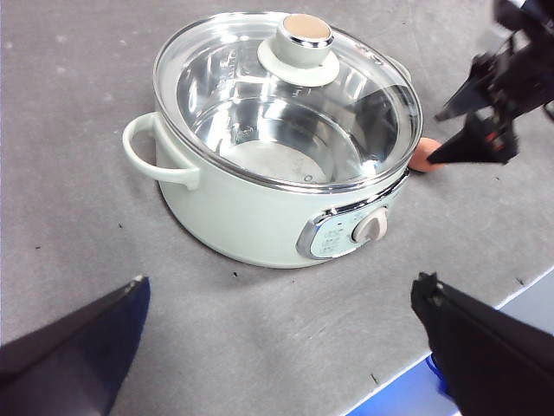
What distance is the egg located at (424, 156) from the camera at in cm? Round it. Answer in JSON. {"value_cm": 49}
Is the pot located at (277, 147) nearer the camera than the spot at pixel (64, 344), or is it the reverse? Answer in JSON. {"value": "spot at pixel (64, 344)"}
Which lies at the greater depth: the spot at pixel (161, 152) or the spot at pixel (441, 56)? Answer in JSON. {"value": "spot at pixel (441, 56)"}
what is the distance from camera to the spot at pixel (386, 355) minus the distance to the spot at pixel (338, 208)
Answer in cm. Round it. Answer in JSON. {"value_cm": 6}
